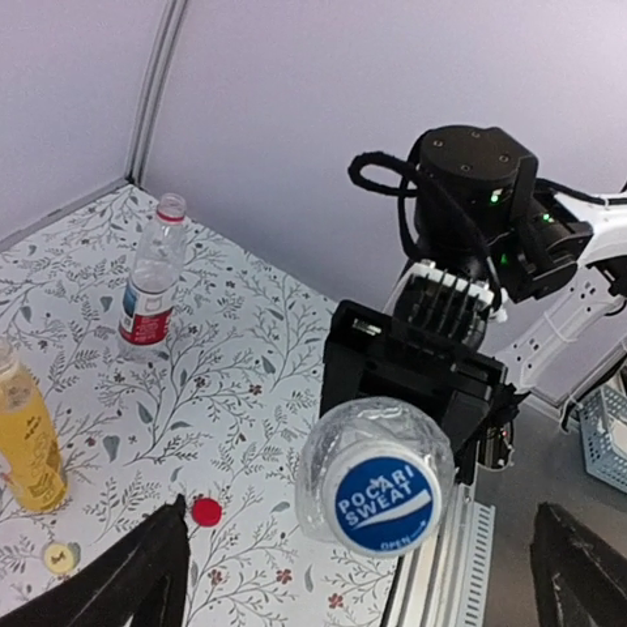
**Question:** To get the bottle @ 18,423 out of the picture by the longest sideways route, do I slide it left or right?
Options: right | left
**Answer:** right

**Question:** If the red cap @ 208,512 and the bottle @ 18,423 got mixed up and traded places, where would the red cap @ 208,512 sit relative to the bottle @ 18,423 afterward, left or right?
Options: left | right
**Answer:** left

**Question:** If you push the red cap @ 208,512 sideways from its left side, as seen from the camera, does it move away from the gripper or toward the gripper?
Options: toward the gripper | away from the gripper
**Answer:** toward the gripper

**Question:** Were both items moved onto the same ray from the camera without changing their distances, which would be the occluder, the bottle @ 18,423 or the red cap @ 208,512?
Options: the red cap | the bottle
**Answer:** the bottle

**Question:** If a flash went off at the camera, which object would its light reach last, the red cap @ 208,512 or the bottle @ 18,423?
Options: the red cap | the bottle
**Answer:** the red cap

